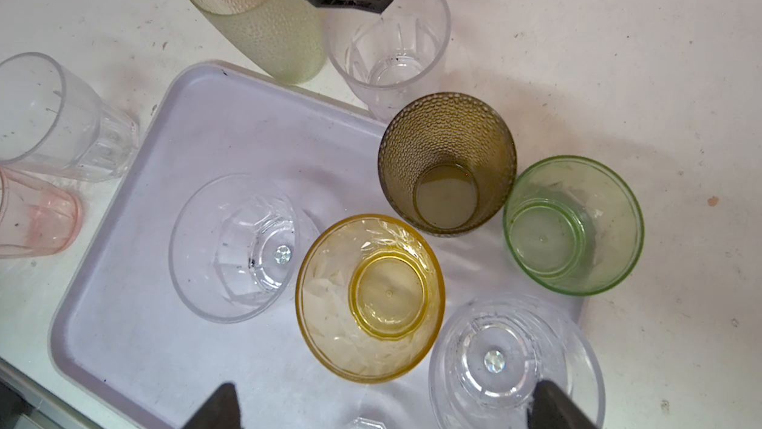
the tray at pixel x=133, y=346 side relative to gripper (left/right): Left
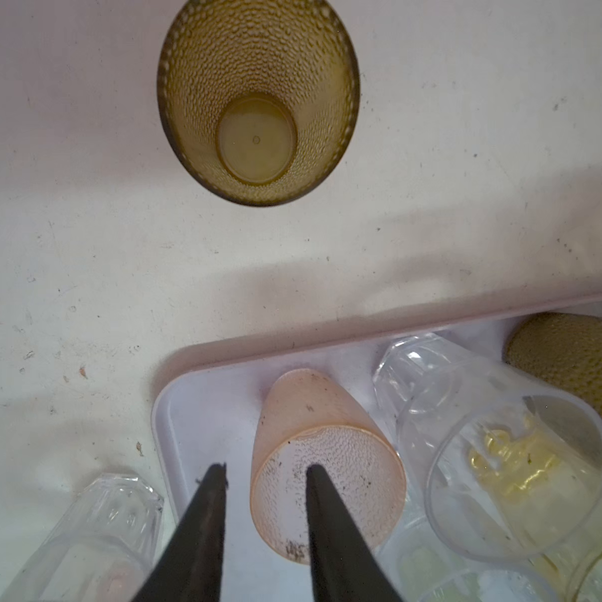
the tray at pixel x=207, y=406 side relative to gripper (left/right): Left
